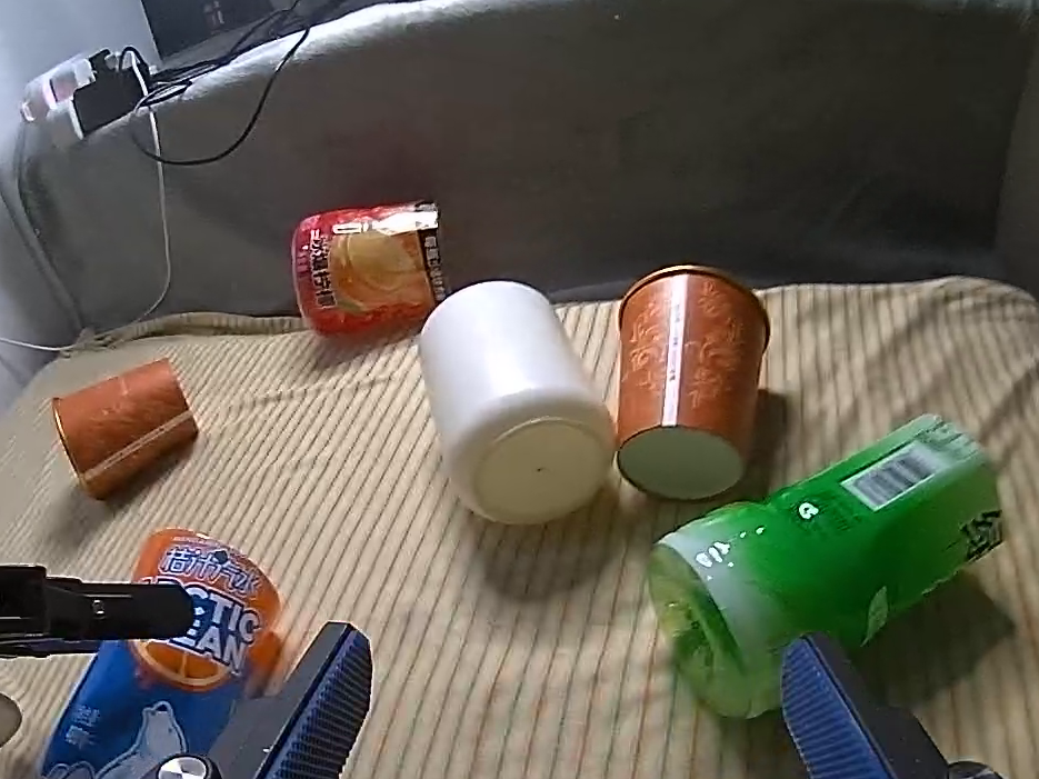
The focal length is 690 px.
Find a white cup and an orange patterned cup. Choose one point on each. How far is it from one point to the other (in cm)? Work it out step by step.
White cup: pixel (526, 432), depth ≈ 25.8 cm
Orange patterned cup: pixel (692, 327), depth ≈ 27.8 cm
Gap in the image plane ≈ 8.1 cm
Depth gap = 27.8 - 25.8 = 2.0 cm
Straight-line distance = sqrt(gap in the image plane^2 + depth gap^2) = sqrt(8.1^2 + 2.0^2) = 8.3 cm
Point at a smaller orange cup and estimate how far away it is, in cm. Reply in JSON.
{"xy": [125, 422], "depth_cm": 35.1}
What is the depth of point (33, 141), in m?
0.450
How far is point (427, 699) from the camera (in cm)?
24.3
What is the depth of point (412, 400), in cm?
38.3
